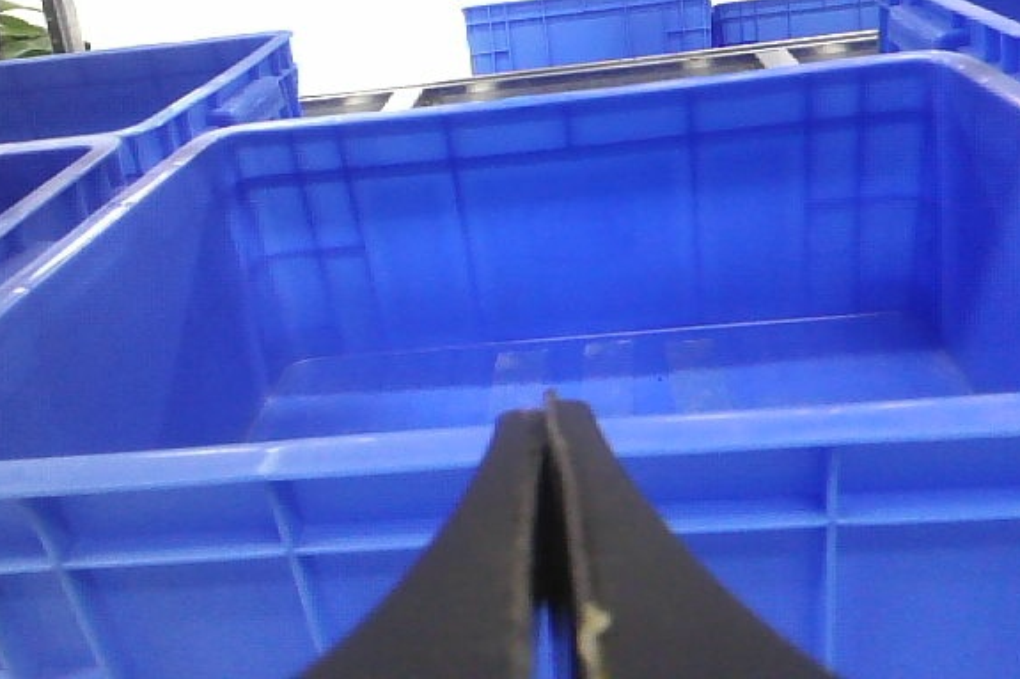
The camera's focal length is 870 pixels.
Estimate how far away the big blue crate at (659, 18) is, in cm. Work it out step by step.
Real size ≈ 42.7 cm
Edges: (469, 42), (710, 13)
Size in pixels = √((710 − 469)² + (42 − 13)²) = 243 px
Distance from the camera = focal length × real size ÷ size in pixels = 870 × 42.7 ÷ 243 = 152.9 cm
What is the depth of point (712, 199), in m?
0.513
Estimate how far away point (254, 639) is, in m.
0.250
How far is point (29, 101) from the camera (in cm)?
87.5
